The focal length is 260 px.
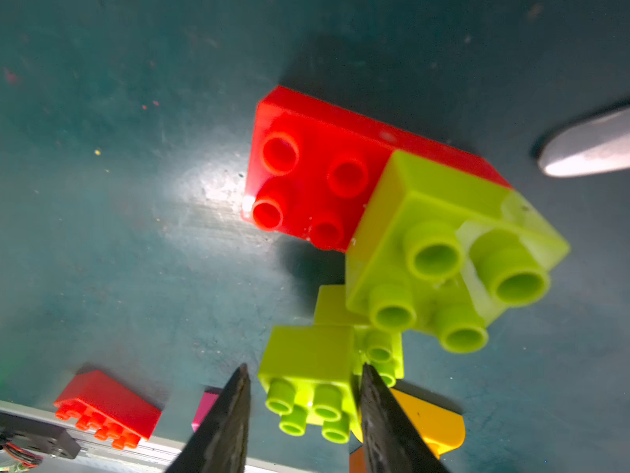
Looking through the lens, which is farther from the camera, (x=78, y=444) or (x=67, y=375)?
(x=78, y=444)

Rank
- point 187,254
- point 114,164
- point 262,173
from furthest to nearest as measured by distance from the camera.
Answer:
1. point 187,254
2. point 114,164
3. point 262,173

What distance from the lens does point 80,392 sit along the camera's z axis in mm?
171

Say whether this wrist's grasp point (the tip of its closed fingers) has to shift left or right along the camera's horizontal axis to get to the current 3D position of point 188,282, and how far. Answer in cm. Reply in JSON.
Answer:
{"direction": "left", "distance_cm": 5.4}

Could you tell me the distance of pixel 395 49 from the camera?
0.216ft

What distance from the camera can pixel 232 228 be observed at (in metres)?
0.101

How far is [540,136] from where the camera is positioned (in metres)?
0.075

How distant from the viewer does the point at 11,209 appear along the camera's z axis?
4.17 inches

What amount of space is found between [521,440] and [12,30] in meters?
0.291

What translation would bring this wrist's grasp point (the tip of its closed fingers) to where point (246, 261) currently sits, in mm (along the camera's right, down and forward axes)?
(-23, -39, 15)

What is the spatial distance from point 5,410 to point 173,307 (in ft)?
0.973

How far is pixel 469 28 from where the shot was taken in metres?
0.063

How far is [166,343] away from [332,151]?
15.3 cm

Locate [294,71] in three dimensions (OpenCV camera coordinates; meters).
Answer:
(-0.006, -0.041, 0.070)

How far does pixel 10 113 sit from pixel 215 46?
3.10 inches

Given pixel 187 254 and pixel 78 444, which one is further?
pixel 78 444

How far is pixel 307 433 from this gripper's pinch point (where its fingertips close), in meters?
0.143

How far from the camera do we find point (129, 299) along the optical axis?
0.438ft

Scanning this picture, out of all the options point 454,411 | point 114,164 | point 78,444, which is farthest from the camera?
point 78,444

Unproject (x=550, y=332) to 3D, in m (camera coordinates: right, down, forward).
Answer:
(0.097, 0.037, 0.117)

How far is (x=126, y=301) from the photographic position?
135mm

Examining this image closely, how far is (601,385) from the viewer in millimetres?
134

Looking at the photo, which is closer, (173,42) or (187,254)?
(173,42)

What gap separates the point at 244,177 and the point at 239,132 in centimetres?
1.4

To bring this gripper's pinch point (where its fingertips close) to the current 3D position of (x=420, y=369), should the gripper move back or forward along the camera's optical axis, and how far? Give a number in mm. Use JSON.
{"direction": "forward", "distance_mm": 46}

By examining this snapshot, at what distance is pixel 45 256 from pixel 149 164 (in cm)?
8.7

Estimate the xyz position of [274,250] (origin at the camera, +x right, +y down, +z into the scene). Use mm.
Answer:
(-17, 5, 106)
